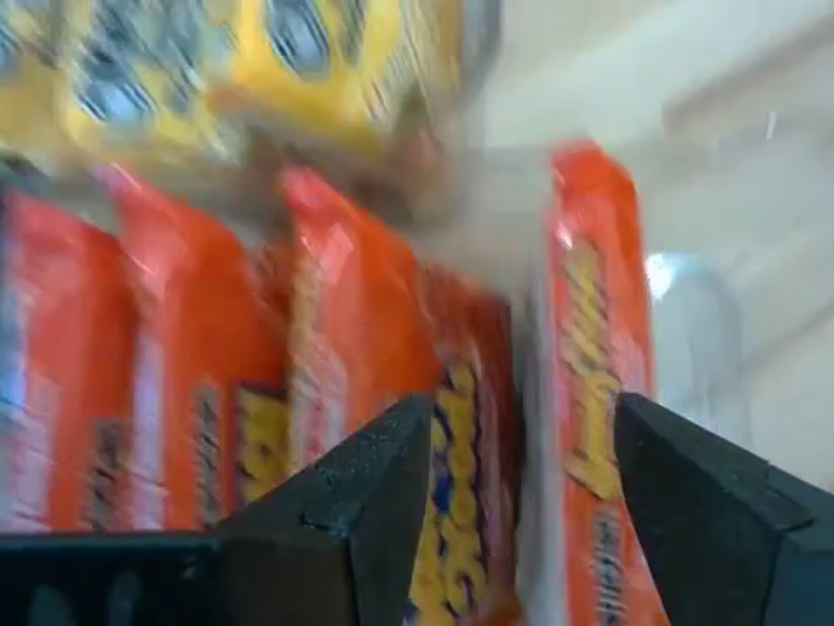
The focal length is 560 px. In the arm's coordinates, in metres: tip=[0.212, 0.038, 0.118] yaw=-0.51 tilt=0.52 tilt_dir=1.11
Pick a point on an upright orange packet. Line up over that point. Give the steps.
Upright orange packet: pixel (595, 298)
Where the gripper would land: (508, 416)
Offset right in the image ≈ 0.022 m
Offset up in the image ≈ 0.031 m
Image right, in the arm's axes = (cos(yaw), sin(yaw)) = (cos(-0.51), sin(-0.51)) = (0.873, -0.488)
Image up, in the arm's axes = (-sin(yaw), cos(yaw)) = (0.488, 0.873)
Move = offset right × image right + offset up × image up = 0.022 × (0.873, -0.488) + 0.031 × (0.488, 0.873) = (0.034, 0.016) m
Goal = tip + move = (0.212, 0.038) + (0.034, 0.016) = (0.246, 0.054) m
Distance to move = √(0.034² + 0.016²) = 0.038 m
Lined up before the move (within 0.02 m)? 0.038 ≥ 0.02, so no
